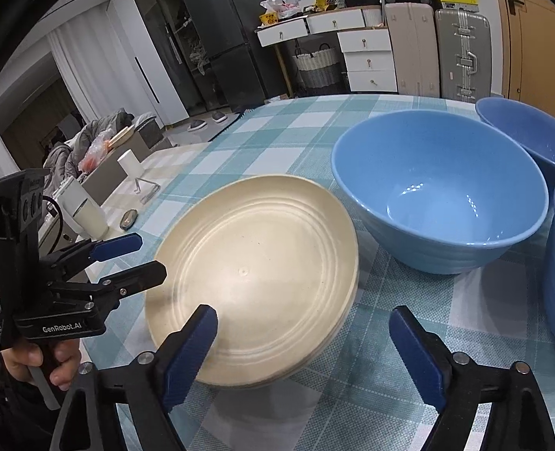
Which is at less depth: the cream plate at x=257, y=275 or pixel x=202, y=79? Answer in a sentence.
Of the two, the cream plate at x=257, y=275 and pixel x=202, y=79, the one nearest the camera is the cream plate at x=257, y=275.
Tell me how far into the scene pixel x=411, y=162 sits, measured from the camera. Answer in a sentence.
The camera sees pixel x=411, y=162 at a depth of 22.5cm.
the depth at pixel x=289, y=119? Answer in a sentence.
The camera sees pixel x=289, y=119 at a depth of 51.6cm.
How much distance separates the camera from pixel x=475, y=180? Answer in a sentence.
From the lens, pixel x=475, y=180 is about 18.5cm away.
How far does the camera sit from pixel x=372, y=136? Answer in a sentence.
Seen from the camera, pixel x=372, y=136 lies at a depth of 21.1cm.
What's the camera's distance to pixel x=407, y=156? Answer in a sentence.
In this image, the depth of pixel x=407, y=156 is roughly 22.3cm.
